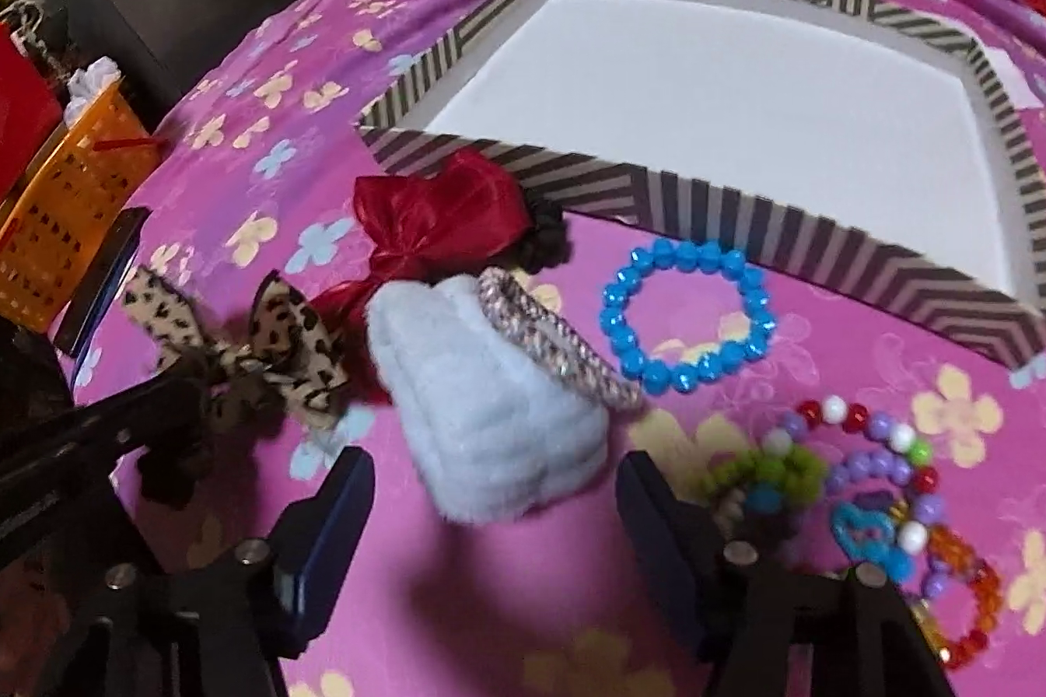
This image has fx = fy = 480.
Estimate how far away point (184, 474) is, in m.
0.161
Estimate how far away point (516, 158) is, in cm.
17.9
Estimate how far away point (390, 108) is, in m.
0.234
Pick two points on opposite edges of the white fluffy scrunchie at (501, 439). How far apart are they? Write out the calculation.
True span ≈ 7.2 cm
Edge pixels: (445, 281), (539, 504)
Span in pixels = √((539 - 445)² + (504 - 281)²) = 242 px
